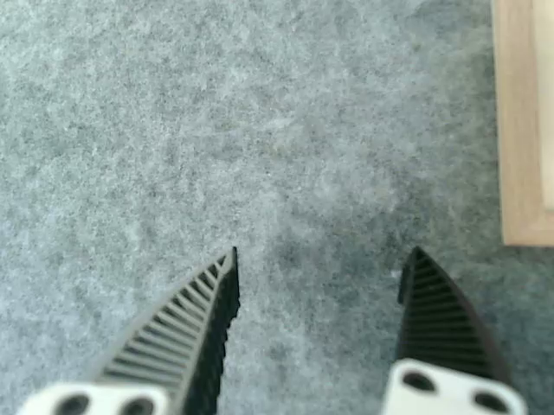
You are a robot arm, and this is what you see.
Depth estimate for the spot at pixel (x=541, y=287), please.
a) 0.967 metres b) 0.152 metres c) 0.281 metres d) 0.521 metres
b)

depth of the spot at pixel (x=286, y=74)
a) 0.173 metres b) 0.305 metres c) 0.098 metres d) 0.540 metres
a)

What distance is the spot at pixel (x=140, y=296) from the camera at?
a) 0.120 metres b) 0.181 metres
b)

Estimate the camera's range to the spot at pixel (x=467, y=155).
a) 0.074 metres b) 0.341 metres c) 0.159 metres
c)

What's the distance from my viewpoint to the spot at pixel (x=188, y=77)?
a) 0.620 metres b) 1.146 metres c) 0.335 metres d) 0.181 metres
d)

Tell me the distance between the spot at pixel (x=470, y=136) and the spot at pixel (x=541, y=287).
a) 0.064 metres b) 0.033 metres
a)

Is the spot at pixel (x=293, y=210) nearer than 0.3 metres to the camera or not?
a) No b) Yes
b)

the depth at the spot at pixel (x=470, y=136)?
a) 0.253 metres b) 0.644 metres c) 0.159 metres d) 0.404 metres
c)

